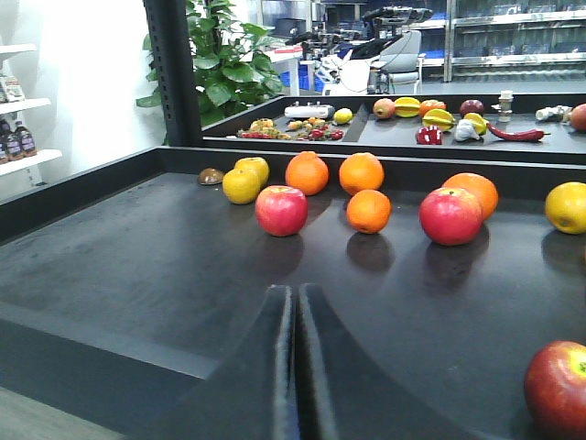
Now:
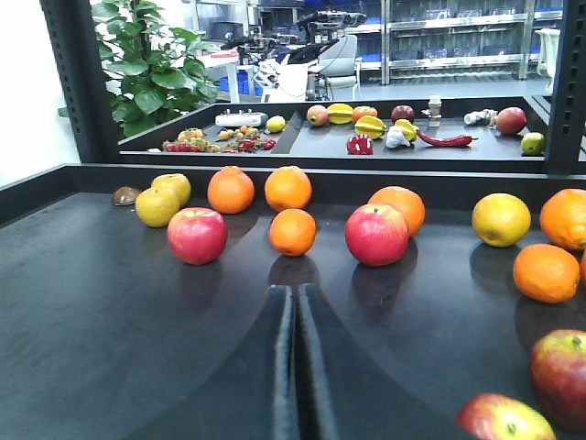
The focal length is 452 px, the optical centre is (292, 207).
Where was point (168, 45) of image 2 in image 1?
[237, 40]
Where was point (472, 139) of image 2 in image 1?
[544, 134]
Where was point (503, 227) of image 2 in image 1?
[577, 214]
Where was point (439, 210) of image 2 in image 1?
[510, 199]
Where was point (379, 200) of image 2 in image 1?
[453, 184]
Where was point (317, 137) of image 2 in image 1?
[384, 129]
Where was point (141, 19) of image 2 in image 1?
[214, 15]
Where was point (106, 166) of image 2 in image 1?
[192, 149]
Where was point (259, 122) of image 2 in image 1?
[327, 114]
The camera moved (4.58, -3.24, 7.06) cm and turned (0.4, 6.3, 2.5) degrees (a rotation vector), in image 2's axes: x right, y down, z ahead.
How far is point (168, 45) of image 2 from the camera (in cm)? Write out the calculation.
Match in image 1: (237, 40)
Lens distortion: small
Without the rotation = (237, 40) rotated by (-0.4, -6.3, -2.5) degrees = (179, 44)
Disparity in x = 179 − 168 = 11 px
Pixels from centre = 179 − 292 = -113 px
Depth = (focal length × move right − pixels from centre × move ahead) ÷ disparity = (452 × 4.58 − (-113) × 7.06) ÷ 11 = (2070.16 − (-797.78)) ÷ 11 = 2867.94 ÷ 11 = 260.7 cm
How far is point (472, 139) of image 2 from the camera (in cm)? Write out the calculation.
Match in image 1: (544, 134)
Lens distortion: small
Without the rotation = (544, 134) rotated by (-0.4, -6.3, -2.5) degrees = (479, 132)
Disparity in x = 479 − 472 = 7 px, too small to triangulate
Estimated depth ≈ 124.1 cm
